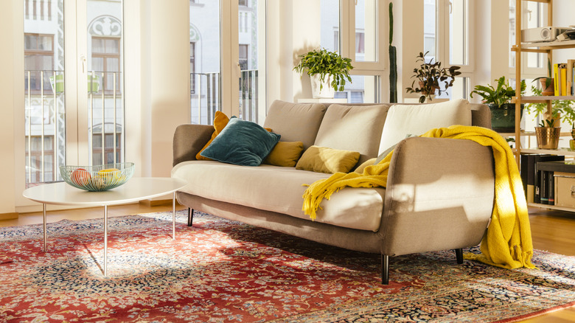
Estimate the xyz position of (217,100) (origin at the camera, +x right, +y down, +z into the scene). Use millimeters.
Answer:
(-677, -585, 5848)

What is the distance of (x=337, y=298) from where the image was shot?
249cm

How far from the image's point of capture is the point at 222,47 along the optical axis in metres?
5.83

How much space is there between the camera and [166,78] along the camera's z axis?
17.7 ft

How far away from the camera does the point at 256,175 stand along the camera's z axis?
3.40 meters

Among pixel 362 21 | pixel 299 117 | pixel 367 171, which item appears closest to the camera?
pixel 367 171

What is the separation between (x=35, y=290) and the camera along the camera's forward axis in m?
2.62

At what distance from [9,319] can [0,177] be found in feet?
9.03

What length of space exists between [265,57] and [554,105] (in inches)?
114

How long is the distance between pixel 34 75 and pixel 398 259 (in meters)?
3.43

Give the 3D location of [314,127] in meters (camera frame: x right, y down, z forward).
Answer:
(0.18, -0.23, 4.11)

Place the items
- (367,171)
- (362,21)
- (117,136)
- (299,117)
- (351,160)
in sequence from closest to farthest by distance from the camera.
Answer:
(367,171) < (351,160) < (299,117) < (117,136) < (362,21)

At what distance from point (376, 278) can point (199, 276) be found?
0.82 meters

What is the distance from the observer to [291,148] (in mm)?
4078

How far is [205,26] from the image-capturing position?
578 centimetres

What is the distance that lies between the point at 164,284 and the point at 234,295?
14.9 inches

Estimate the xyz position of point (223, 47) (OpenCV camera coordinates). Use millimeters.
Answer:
(-611, -1092, 5828)

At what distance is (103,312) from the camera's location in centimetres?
232

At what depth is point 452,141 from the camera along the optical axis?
2818mm

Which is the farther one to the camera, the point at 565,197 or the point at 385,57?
the point at 385,57

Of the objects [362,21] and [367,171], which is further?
[362,21]

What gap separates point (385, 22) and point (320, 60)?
1309 mm
